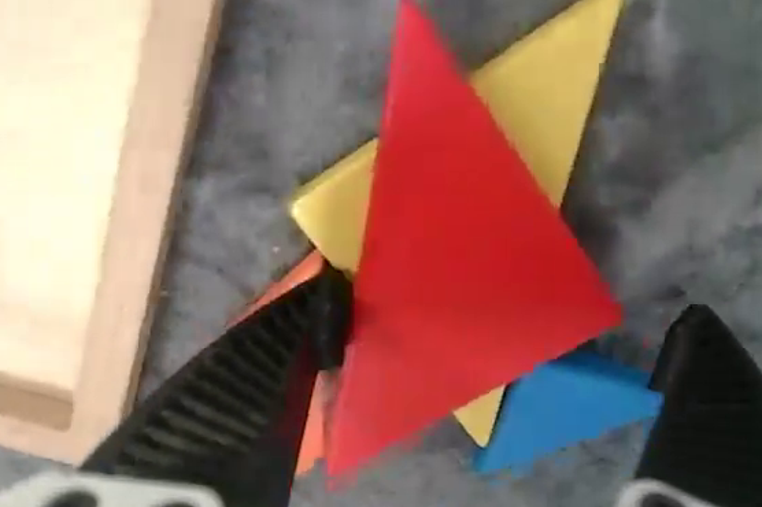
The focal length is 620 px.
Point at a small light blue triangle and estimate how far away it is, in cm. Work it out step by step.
Pixel: (579, 396)
Opposite edges: (492, 434), (643, 372)
Size in pixels = √((643 - 492)² + (434 - 372)²) = 163 px
Actual size ≈ 3.4 cm
Depth = focal length · actual size / size in pixels = 620 · 3.4 / 163 = 12.9 cm
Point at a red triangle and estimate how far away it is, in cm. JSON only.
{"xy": [478, 287], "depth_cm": 11.0}
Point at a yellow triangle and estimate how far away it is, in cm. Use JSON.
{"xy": [536, 88], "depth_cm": 10.5}
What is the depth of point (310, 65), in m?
0.111
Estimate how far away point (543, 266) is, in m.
0.108
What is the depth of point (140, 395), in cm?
14.0
